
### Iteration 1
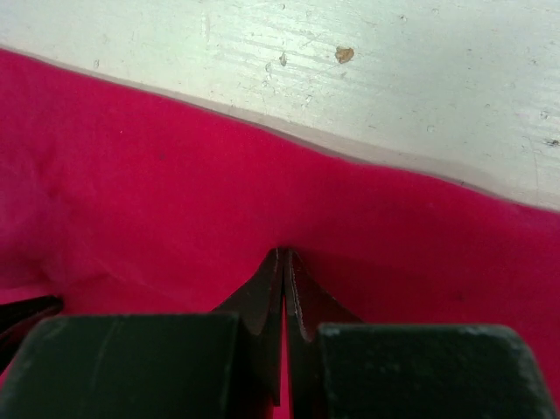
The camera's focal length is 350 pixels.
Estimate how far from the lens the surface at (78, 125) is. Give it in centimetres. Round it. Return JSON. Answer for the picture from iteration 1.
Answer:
{"result_cm": 19}

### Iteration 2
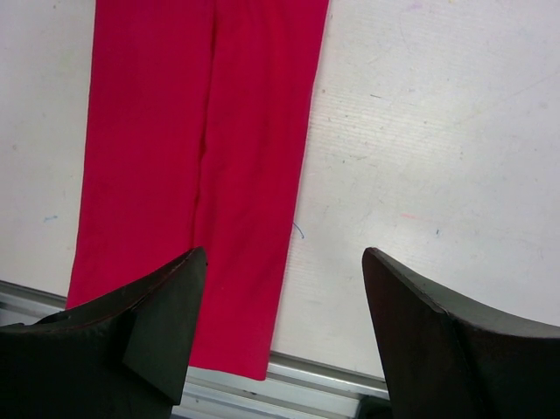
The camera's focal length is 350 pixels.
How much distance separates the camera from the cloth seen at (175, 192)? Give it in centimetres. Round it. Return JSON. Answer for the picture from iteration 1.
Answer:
{"result_cm": 17}
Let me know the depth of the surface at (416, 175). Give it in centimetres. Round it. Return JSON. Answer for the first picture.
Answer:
{"result_cm": 12}
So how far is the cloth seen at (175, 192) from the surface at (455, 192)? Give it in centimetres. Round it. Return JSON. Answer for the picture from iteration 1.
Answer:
{"result_cm": 12}
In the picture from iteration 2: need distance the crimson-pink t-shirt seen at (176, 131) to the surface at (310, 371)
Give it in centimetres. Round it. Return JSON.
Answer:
{"result_cm": 28}
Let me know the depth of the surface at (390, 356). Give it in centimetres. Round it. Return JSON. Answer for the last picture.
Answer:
{"result_cm": 11}
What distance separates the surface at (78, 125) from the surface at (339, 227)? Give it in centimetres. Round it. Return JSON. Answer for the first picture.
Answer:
{"result_cm": 16}
